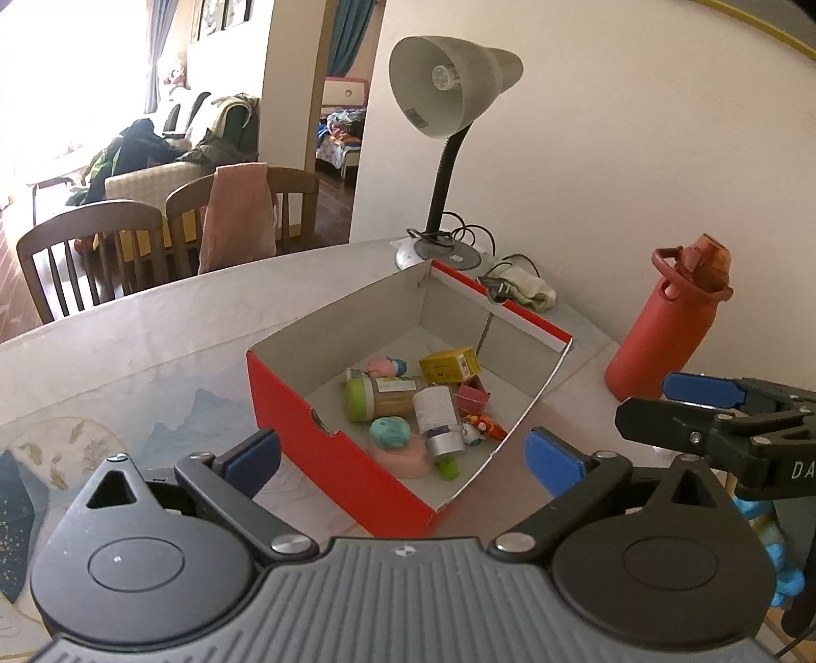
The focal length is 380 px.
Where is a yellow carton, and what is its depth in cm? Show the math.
Position in the image: (452, 364)
Edges: (446, 351), (453, 382)
Size in the image = sqrt((453 - 446)^2 + (382 - 351)^2) = 32 px
Actual size ≈ 3.5 cm
Distance = focal length * actual size / size in the image = 380 * 3.5 / 32 = 41.6 cm
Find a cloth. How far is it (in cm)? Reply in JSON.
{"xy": [242, 208], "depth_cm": 93.5}
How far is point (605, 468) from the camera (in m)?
0.090
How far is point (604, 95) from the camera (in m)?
0.520
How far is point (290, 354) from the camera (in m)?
0.360
